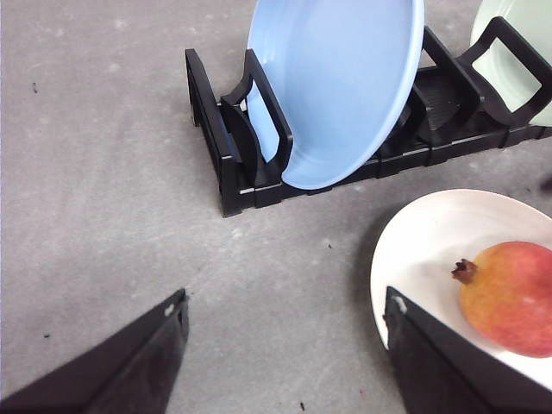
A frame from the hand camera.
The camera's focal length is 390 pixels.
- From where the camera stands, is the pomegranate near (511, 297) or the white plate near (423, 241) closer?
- the pomegranate
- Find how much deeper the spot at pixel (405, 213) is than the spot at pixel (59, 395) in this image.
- about 9.9 inches
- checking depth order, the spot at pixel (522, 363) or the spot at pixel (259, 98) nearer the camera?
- the spot at pixel (522, 363)
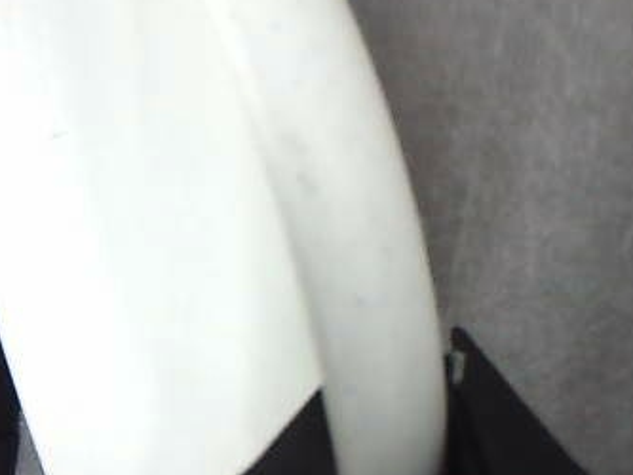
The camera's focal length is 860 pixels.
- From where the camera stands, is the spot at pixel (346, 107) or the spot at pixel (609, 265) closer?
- the spot at pixel (346, 107)
